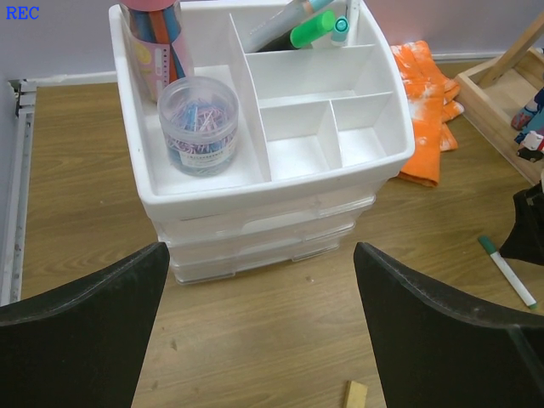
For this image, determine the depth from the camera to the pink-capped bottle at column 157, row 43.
0.247 m
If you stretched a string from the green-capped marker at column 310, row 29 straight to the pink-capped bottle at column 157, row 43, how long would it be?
0.121 m
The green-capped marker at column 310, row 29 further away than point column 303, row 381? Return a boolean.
false
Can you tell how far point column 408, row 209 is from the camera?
0.540 m
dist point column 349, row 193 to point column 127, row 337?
0.261 m
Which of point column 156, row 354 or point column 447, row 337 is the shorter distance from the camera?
point column 447, row 337
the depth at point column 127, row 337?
0.109 m
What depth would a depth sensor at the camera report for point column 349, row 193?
0.332 m
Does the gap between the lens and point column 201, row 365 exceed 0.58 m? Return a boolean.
false
